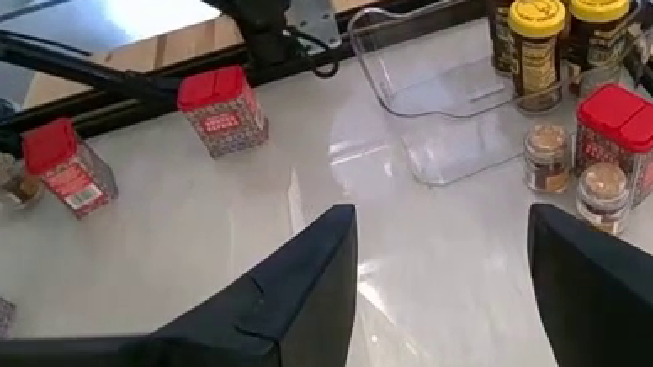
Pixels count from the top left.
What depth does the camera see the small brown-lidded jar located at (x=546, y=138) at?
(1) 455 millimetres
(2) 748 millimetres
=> (1)
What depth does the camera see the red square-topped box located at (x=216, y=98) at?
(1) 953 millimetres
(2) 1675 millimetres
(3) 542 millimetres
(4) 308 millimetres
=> (3)
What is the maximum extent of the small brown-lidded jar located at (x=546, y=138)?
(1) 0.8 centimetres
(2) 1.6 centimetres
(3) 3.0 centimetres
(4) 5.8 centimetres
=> (4)
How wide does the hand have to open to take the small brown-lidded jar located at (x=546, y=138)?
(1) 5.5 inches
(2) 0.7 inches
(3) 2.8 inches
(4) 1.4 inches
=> (4)
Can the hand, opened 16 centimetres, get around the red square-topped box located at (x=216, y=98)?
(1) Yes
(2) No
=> (1)
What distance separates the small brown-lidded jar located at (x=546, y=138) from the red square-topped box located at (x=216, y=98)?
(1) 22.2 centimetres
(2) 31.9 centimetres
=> (2)
